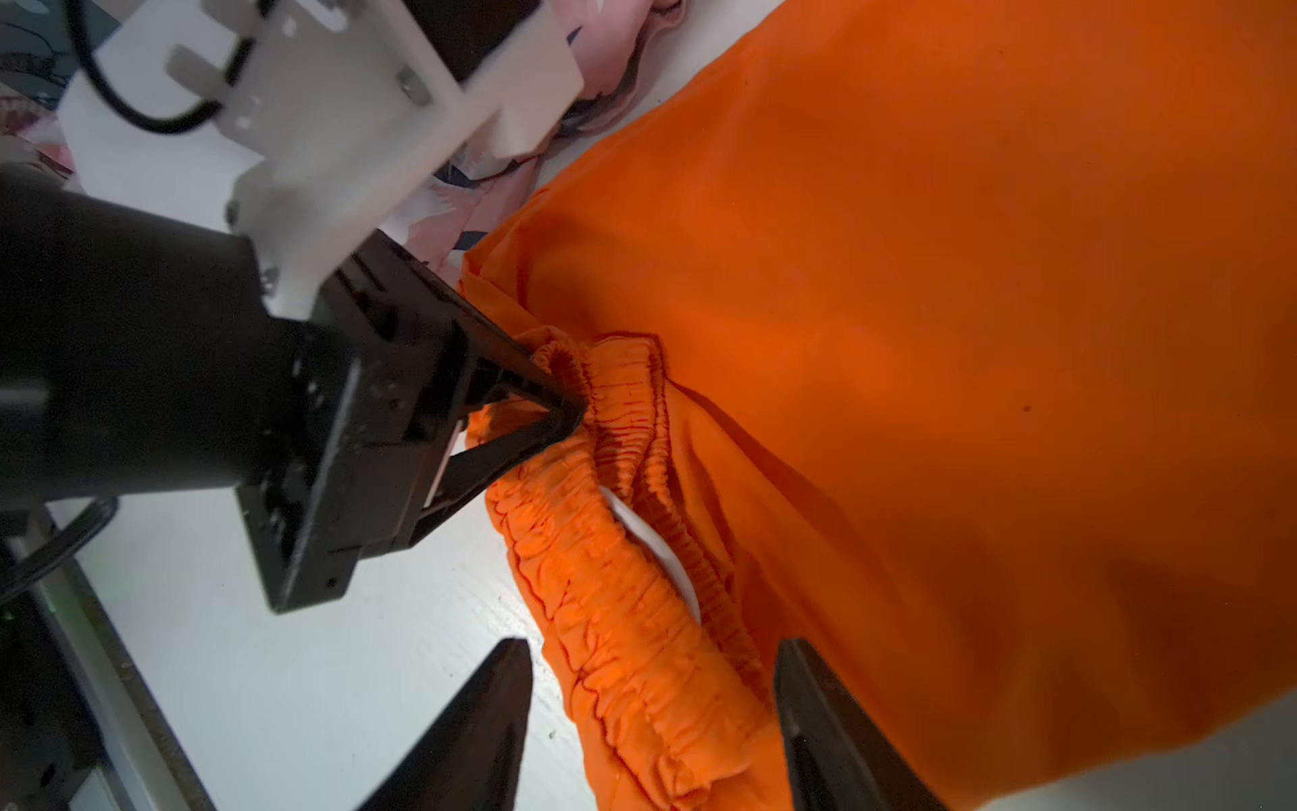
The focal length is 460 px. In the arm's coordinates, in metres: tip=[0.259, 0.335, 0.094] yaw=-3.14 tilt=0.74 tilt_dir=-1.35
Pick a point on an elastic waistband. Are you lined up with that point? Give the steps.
Elastic waistband: pixel (631, 561)
Where the gripper would land if lowered vertically: (681, 618)
Offset right in the image ~ -0.016 m
Offset up in the image ~ 0.015 m
Image right, in the arm's axes = (cos(yaw), sin(yaw)) = (cos(-3.14), sin(-3.14)) = (-1.000, -0.002)
Image up, in the arm's axes = (-sin(yaw), cos(yaw)) = (0.002, -1.000)
Move = offset right * image right + offset up * image up = -0.016 * (-1.000, -0.002) + 0.015 * (0.002, -1.000) = (0.016, -0.015) m
Goal = tip + move = (0.259, 0.335) + (0.016, -0.015) = (0.275, 0.320) m
Length of the move = sqrt(0.016**2 + (-0.015)**2) = 0.022 m
Lined up (within 0.02 m)? 0.022 >= 0.02, so no
